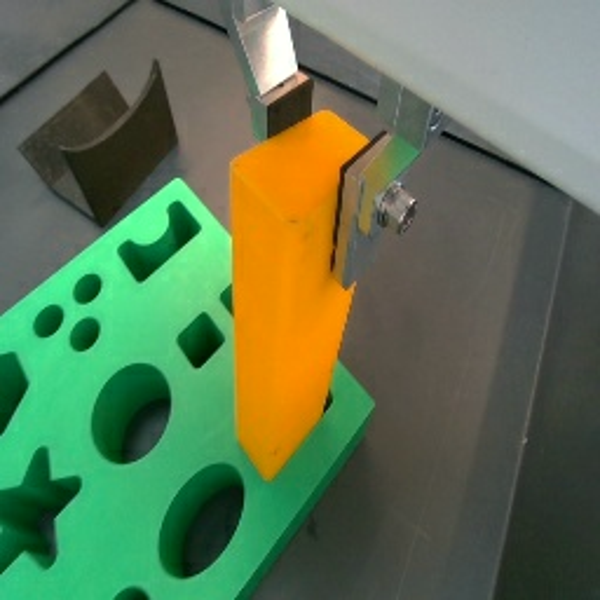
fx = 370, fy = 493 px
- true distance the surface at [322, 52] to the surface at [563, 348]: 14.4 in.
- nearer of the surface at [509, 369] and the surface at [266, 432]: The surface at [266, 432].
- the surface at [563, 348] camera distance: 11.3 in.
- farther from viewpoint the surface at [544, 462] vs the surface at [322, 52]: The surface at [322, 52].
- the surface at [444, 205] or the surface at [26, 423] farther away: The surface at [444, 205].
- est. distance the surface at [266, 432] to the surface at [509, 369]: 8.8 in.
- direct distance the surface at [26, 423]–the surface at [444, 205]: 15.0 in.
